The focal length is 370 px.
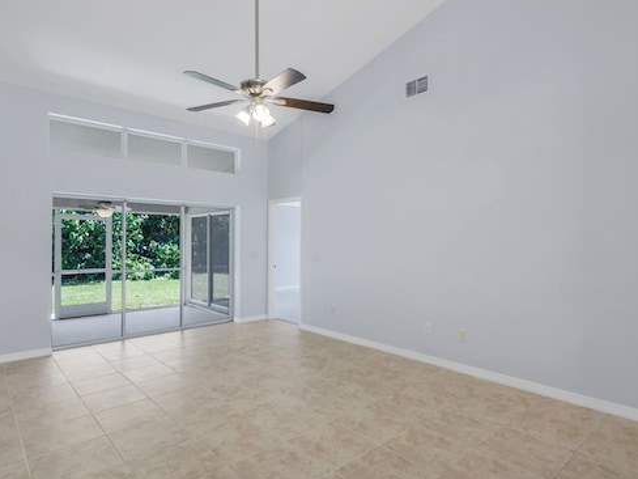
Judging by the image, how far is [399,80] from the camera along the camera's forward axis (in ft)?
16.5

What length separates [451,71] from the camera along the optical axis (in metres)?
4.51

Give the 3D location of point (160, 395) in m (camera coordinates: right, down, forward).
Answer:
(-1.58, 1.55, 3.56)

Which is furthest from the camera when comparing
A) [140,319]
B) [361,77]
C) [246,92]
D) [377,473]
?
[140,319]

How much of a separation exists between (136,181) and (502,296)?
5259mm

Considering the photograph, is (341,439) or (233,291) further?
(233,291)

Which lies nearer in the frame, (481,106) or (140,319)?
(481,106)

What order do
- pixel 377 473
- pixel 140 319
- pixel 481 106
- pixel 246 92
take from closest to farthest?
pixel 377 473, pixel 246 92, pixel 481 106, pixel 140 319

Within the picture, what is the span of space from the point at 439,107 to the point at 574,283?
8.17ft

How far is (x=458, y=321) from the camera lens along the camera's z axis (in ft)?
14.4

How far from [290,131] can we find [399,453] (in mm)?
5496

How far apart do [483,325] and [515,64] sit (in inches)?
112

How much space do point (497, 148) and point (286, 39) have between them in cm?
281

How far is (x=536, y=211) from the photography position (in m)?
3.81

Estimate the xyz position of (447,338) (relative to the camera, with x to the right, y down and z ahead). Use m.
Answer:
(1.57, 1.21, 4.49)

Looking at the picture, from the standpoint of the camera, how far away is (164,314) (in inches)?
285

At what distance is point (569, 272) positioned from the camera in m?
3.61

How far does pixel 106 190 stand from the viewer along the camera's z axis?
5.27 metres

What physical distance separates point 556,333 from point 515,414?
3.12 ft

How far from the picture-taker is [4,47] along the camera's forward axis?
3.96 metres

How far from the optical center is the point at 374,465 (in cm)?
248

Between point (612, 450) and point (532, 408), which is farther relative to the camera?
point (532, 408)

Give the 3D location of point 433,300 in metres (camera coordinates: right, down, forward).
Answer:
(1.44, 0.77, 4.63)
